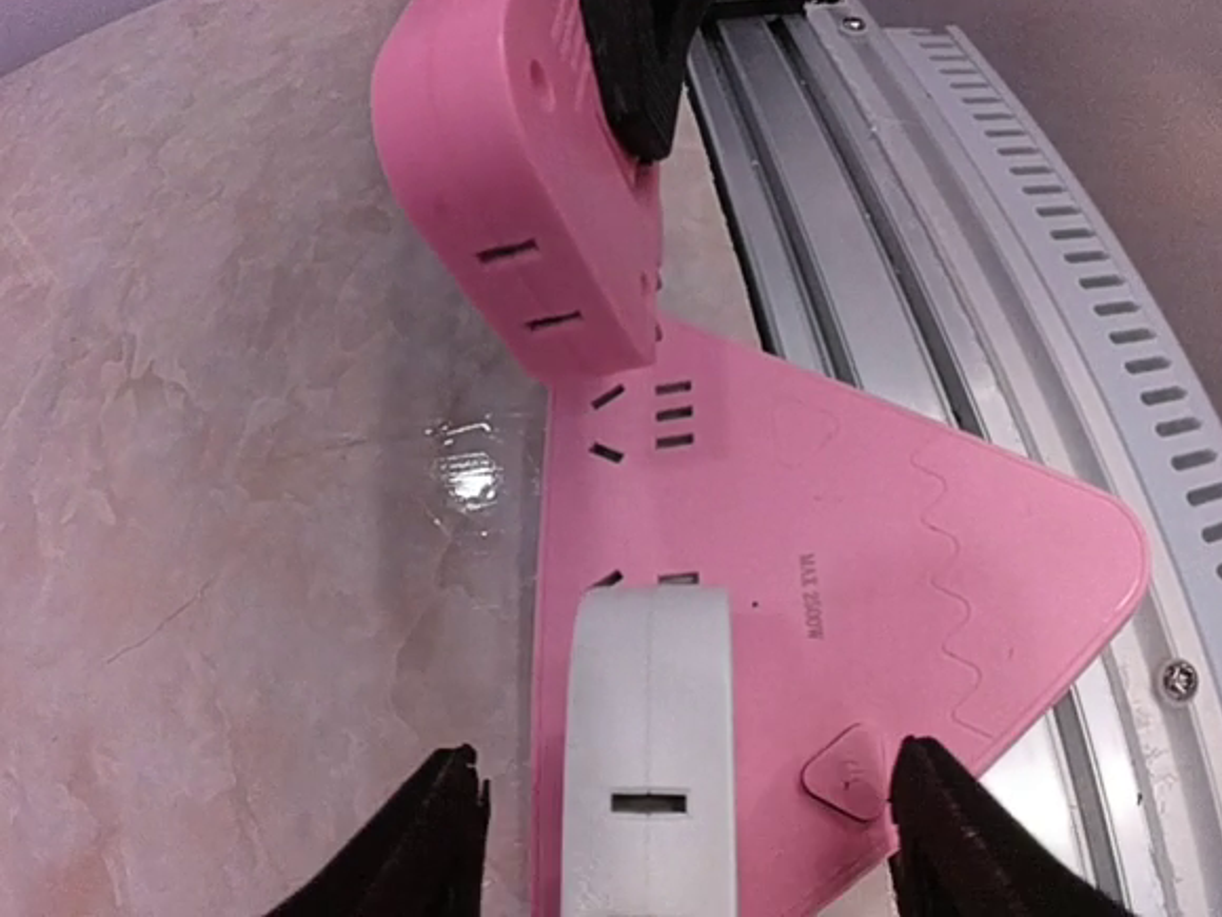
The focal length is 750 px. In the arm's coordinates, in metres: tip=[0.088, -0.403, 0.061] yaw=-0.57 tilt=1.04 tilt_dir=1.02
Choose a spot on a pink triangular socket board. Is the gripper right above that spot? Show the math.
Pink triangular socket board: pixel (923, 580)
Spot straight below the gripper: (686, 780)
Error right in the picture ≈ 0.041 m
Error up in the picture ≈ 0.032 m
Picture right, in the arm's axes = (cos(yaw), sin(yaw)) = (cos(-0.57), sin(-0.57)) = (0.842, -0.540)
Picture up, in the arm's axes = (-sin(yaw), cos(yaw)) = (0.540, 0.842)
Move = error right × picture right + error up × picture up = 0.041 × (0.842, -0.540) + 0.032 × (0.540, 0.842) = (0.052, 0.005) m
Goal = tip + move = (0.088, -0.403) + (0.052, 0.005) = (0.140, -0.398) m
Distance to move = √(0.052² + 0.005²) = 0.052 m
Lined up (within 0.02 m)? 0.052 ≥ 0.02, so no
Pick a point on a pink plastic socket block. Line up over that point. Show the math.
Pink plastic socket block: pixel (508, 169)
Spot straight below the gripper: (686, 780)
Error right in the picture ≈ -0.013 m
Error up in the picture ≈ 0.050 m
Picture right, in the arm's axes = (cos(yaw), sin(yaw)) = (cos(-0.57), sin(-0.57)) = (0.842, -0.540)
Picture up, in the arm's axes = (-sin(yaw), cos(yaw)) = (0.540, 0.842)
Move = error right × picture right + error up × picture up = -0.013 × (0.842, -0.540) + 0.050 × (0.540, 0.842) = (0.016, 0.049) m
Goal = tip + move = (0.088, -0.403) + (0.016, 0.049) = (0.104, -0.354) m
Distance to move = √(0.016² + 0.049²) = 0.052 m
Lined up before the move (within 0.02 m)? 0.052 ≥ 0.02, so no
